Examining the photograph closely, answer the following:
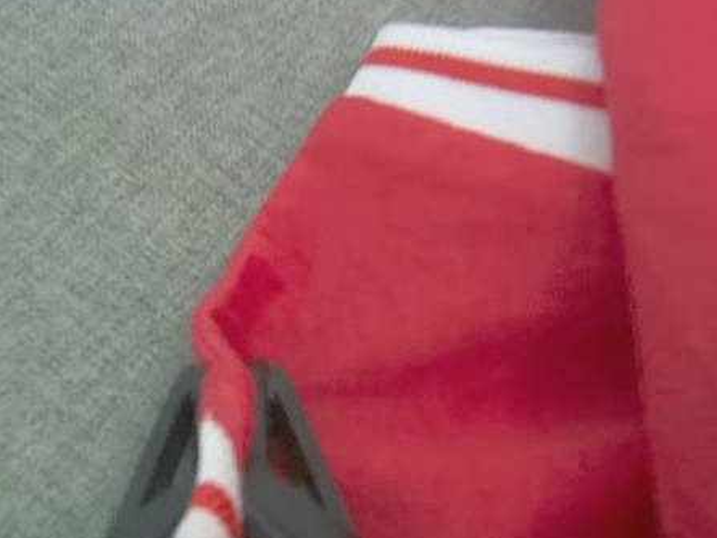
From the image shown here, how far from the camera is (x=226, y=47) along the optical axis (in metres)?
0.12

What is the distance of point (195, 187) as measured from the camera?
0.11 meters

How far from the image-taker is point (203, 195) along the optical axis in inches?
4.25

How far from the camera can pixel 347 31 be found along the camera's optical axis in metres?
0.13

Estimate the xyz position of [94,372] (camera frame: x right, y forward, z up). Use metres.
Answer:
(-0.032, 0.093, -0.013)

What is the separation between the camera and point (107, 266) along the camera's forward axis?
100mm

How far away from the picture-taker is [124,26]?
0.12 metres

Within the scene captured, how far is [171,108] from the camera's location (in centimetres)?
11.4

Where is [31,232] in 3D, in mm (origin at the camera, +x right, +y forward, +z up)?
(-43, 100, 5)

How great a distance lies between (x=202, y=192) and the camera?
4.26 inches

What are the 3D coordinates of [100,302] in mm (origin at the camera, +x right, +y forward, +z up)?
(-33, 98, -4)

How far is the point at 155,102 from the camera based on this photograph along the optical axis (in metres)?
0.11

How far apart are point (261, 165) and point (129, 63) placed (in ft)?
0.09
